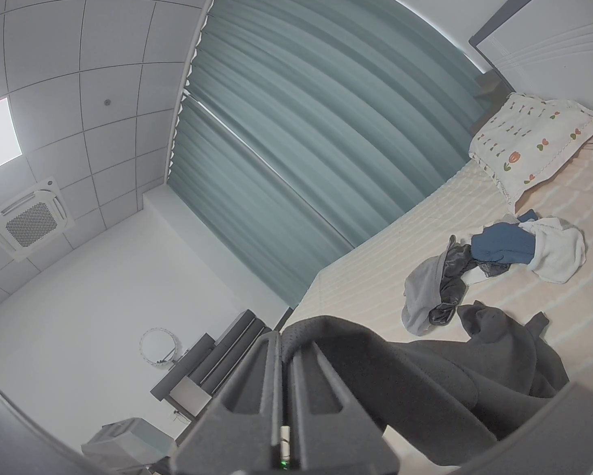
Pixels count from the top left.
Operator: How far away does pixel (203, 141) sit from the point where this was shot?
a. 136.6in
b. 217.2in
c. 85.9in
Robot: c. 85.9in
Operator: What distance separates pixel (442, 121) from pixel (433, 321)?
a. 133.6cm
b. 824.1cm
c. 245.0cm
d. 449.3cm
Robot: a. 133.6cm
